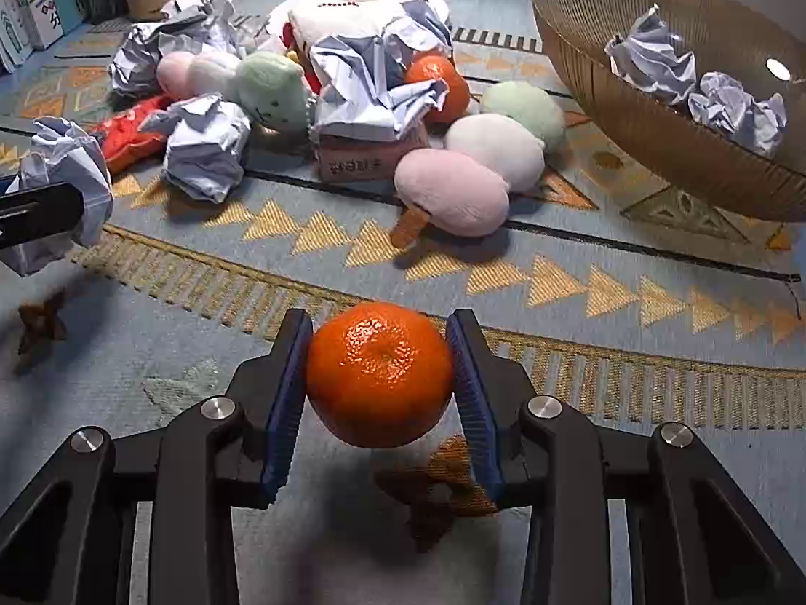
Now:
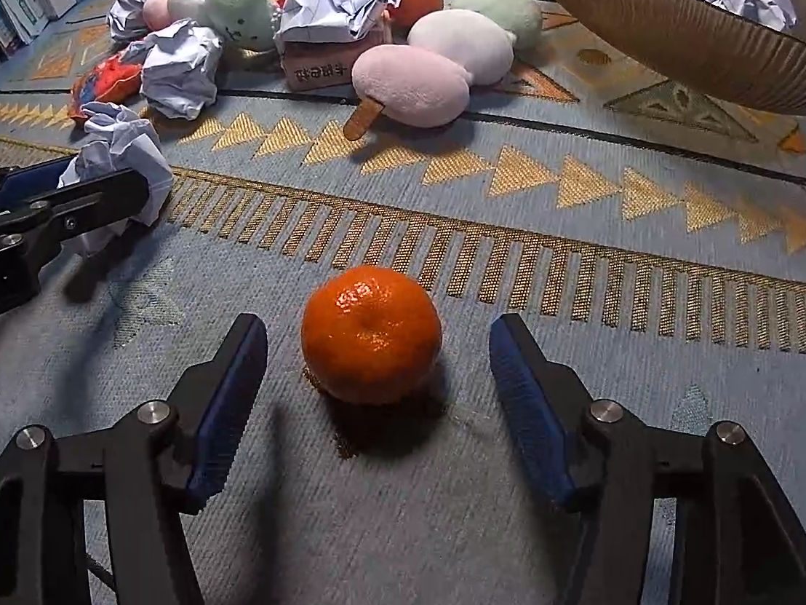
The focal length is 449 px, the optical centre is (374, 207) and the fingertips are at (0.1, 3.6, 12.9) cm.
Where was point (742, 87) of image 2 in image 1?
[737, 198]
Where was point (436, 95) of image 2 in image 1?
[483, 209]
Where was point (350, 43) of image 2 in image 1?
[392, 142]
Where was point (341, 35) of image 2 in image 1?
[385, 134]
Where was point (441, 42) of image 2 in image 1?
[480, 150]
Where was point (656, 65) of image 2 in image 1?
[661, 172]
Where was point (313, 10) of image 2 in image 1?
[355, 103]
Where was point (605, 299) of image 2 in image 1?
[630, 399]
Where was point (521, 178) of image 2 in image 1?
[555, 289]
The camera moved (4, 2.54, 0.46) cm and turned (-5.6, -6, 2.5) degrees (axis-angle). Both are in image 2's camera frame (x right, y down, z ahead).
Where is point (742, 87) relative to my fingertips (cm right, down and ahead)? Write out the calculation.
In image 1: (737, 198)
Lens distortion: too large to triangulate
Depth ≈ 12.9 cm
Right of the camera ≈ 14.7 cm
Down from the camera ≈ -4.8 cm
Offset = (right, down, depth) - fingertips = (14.7, -4.8, 12.9) - (0.1, 3.6, 12.9) = (14.6, -8.4, 0.0) cm
Between the fingers? no
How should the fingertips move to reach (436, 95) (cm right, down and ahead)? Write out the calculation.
In image 1: (483, 209)
Lens distortion: small
With the camera's turn undone = (483, 209) rotated by (5.6, 6, -2.5) degrees = (534, 158)
Disparity in x = 534 - 436 = 98 px
Pixels from centre = 534 - 374 = 160 px
Depth = (focal length · move right - pixels from centre · move ahead) / disparity = (449 · 4 - 160 · 0.46) / 98 = (1796 - 73.6) / 98 = 1722.4 / 98 = 17.6 cm
Right of the camera ≈ 2.5 cm
Down from the camera ≈ -4.6 cm
Offset = (right, down, depth) - fingertips = (2.5, -4.6, 17.6) - (0.1, 3.6, 12.9) = (2.4, -8.2, 4.7) cm
Between the fingers? no
